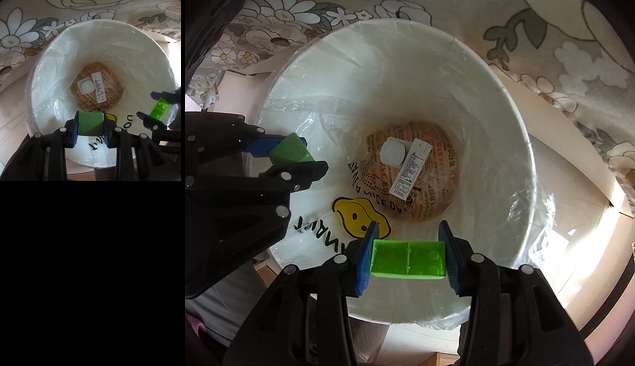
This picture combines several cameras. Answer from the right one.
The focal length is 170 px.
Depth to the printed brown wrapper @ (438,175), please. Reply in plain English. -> The depth at the printed brown wrapper @ (438,175) is 35.9 cm.
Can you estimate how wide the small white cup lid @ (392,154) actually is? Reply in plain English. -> A gripper closing on the small white cup lid @ (392,154) needs an opening of about 4.9 cm.
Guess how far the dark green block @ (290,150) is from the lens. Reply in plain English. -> The camera sees the dark green block @ (290,150) at a depth of 10.2 cm.
